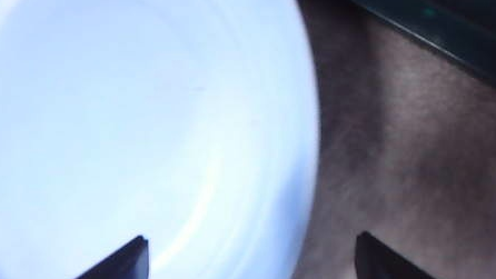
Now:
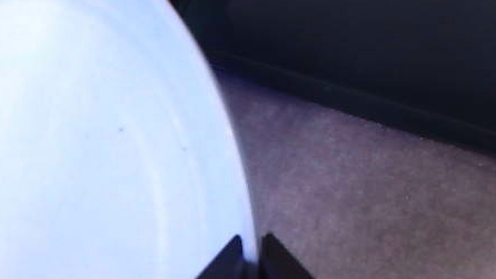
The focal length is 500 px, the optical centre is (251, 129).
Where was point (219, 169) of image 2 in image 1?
moved
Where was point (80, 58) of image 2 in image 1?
out of view
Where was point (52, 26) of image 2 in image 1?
out of view
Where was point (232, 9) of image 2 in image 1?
out of view
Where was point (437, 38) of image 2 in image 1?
out of view
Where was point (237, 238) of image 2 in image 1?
on the gripper
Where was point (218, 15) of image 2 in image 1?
out of view
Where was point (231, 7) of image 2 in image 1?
out of view
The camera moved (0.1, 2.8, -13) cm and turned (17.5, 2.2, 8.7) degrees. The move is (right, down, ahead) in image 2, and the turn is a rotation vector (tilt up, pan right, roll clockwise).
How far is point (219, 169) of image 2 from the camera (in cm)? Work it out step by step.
Match in image 1: it moved, so can't triangulate
Estimated depth ≈ 12.7 cm
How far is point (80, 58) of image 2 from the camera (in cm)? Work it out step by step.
Match in image 1: out of view, so can't triangulate
Estimated depth ≈ 14.6 cm
